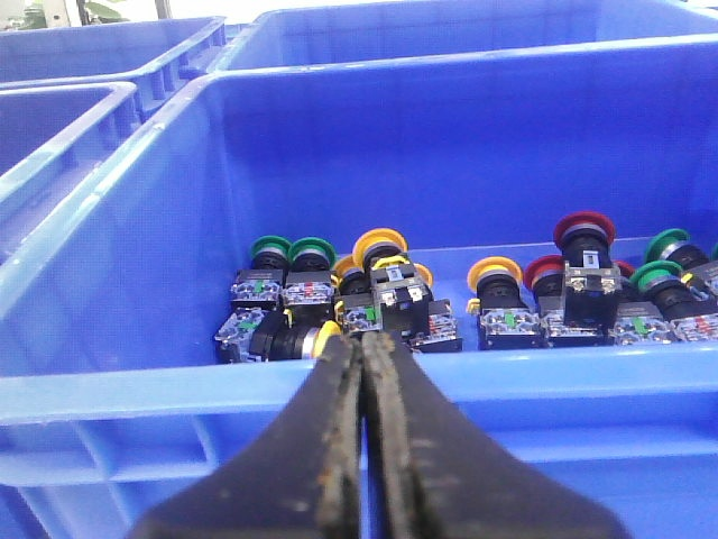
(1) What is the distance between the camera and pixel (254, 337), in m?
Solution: 0.350
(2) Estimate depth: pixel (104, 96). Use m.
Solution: 0.402
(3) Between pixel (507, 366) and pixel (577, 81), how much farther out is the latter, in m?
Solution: 0.262
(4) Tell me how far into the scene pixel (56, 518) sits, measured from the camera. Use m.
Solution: 0.173
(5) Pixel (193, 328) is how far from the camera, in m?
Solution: 0.324
